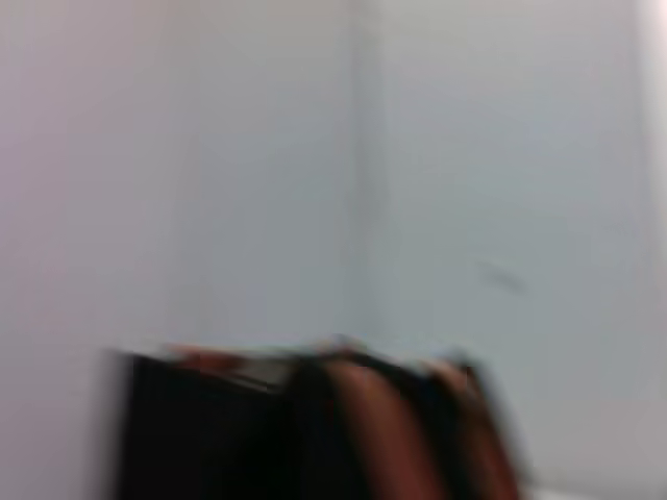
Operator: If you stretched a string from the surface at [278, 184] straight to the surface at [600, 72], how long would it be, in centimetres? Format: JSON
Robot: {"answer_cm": 43.4}
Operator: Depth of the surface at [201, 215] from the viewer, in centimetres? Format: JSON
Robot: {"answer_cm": 69.5}
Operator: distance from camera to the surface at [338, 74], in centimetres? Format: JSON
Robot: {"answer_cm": 94.5}
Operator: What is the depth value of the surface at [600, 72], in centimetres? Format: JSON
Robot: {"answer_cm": 81.6}
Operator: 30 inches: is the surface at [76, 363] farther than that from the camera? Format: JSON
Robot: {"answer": false}
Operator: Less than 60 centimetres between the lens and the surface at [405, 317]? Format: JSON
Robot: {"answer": false}
